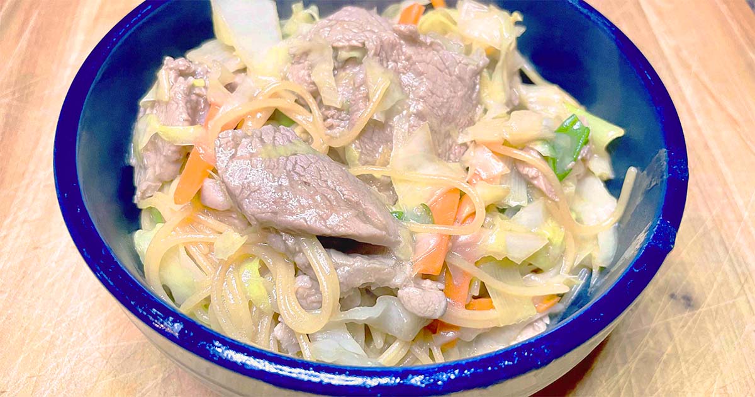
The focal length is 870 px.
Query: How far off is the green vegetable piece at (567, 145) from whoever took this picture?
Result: 25.1cm
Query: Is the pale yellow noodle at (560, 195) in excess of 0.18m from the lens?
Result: Yes
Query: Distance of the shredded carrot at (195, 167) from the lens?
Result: 23.1cm
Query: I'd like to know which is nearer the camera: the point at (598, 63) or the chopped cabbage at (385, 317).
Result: The chopped cabbage at (385, 317)
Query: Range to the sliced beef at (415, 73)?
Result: 25.0cm
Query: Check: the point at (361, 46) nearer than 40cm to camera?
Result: Yes
